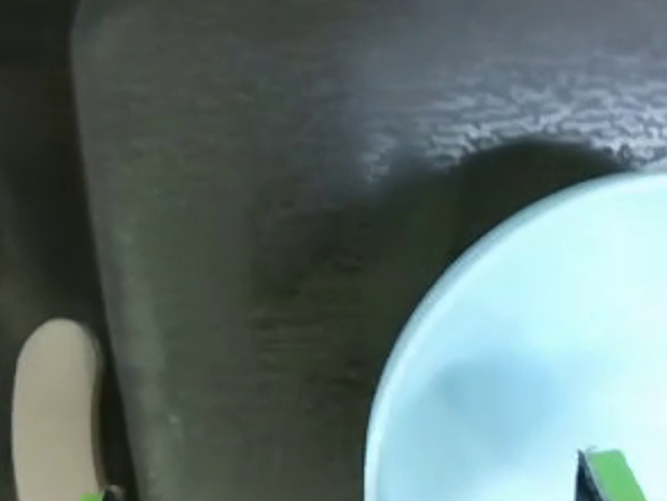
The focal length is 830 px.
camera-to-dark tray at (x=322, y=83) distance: 185 mm.
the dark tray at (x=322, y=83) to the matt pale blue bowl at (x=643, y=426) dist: 116 mm.
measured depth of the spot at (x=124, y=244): 188 mm.
